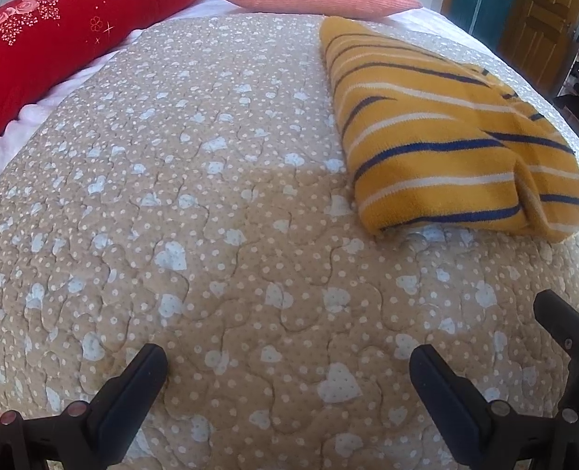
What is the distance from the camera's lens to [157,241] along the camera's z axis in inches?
5.80

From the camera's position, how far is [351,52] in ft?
0.619

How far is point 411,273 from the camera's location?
0.137 m

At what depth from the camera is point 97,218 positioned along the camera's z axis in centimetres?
15.5

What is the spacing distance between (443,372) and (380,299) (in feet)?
0.175

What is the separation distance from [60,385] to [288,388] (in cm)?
11.4

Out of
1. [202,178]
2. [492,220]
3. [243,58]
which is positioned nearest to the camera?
[492,220]

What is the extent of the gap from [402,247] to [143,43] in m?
0.510

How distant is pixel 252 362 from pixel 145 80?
334 millimetres

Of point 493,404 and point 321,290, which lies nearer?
point 493,404

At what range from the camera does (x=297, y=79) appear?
264mm

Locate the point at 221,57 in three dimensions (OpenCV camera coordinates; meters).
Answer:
(-0.086, -0.229, 0.309)

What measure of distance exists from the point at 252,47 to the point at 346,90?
0.774 ft

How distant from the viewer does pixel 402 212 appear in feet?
0.418

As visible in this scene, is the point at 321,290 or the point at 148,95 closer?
the point at 321,290

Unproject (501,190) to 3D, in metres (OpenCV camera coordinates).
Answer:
(0.119, -0.028, 0.129)

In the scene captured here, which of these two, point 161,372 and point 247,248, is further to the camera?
point 247,248

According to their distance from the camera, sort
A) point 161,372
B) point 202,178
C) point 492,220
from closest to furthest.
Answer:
point 161,372
point 492,220
point 202,178

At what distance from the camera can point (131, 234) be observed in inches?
5.83

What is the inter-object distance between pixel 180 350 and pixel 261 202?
9.1cm

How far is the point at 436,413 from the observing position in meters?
0.074

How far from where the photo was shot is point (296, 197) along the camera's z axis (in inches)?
6.57

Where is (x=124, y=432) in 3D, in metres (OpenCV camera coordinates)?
(-0.049, 0.057, 0.059)
